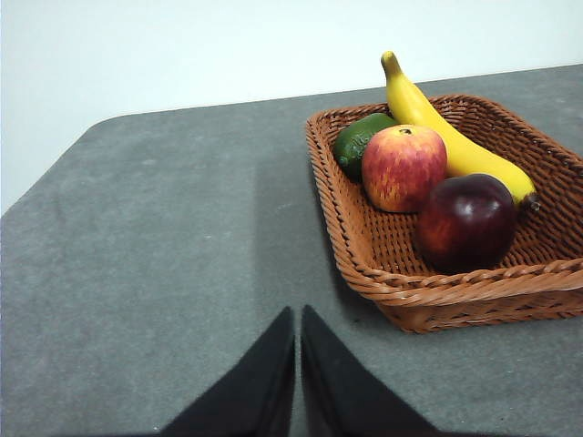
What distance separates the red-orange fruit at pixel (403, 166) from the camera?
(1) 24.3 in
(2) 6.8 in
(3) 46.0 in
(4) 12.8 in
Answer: (4) 12.8 in
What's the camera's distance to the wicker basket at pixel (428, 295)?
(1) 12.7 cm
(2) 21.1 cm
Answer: (2) 21.1 cm
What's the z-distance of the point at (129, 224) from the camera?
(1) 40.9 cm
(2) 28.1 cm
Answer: (1) 40.9 cm
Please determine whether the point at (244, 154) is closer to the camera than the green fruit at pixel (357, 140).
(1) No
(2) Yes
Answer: (1) No
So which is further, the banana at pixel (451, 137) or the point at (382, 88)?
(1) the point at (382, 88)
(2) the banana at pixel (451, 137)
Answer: (1) the point at (382, 88)
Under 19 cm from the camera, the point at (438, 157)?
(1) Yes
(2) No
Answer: (2) No
